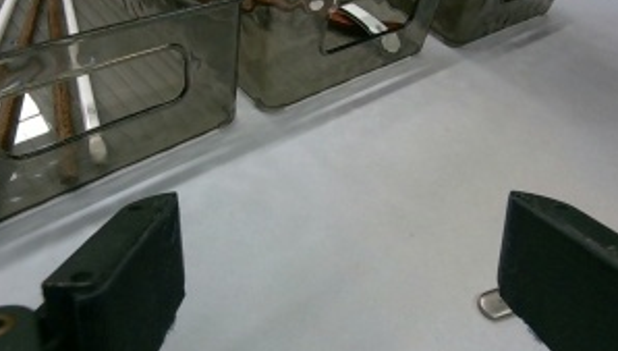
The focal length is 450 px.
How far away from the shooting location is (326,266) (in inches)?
8.06

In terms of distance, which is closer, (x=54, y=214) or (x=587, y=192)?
(x=54, y=214)

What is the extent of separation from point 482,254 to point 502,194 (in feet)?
0.160

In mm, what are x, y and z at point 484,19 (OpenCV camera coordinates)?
(137, -122, 355)

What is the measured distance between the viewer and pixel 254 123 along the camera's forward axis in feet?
0.863

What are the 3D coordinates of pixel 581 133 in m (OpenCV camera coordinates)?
(0.186, -0.028, 0.307)

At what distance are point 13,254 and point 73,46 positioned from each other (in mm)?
90

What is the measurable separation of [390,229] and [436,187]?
43mm

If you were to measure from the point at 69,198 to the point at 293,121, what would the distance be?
0.127m

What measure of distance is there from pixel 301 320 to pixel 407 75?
20.2 cm

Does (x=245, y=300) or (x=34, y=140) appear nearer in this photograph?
(x=245, y=300)

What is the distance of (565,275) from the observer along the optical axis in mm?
80

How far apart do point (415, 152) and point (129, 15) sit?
0.712 feet

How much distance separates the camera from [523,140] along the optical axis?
29.2 centimetres

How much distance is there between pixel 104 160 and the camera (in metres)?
0.211

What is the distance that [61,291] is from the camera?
6.3cm

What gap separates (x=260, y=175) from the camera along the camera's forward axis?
236 millimetres

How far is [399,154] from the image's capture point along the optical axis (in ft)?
0.865

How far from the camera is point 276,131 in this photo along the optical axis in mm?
262

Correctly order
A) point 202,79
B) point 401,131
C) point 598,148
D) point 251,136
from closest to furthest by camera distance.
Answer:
1. point 202,79
2. point 251,136
3. point 401,131
4. point 598,148

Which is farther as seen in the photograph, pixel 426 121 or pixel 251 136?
pixel 426 121

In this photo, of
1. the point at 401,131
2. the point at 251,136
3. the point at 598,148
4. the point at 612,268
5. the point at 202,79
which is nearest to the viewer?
the point at 612,268

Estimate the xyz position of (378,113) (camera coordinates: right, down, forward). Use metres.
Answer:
(0.044, -0.039, 0.288)
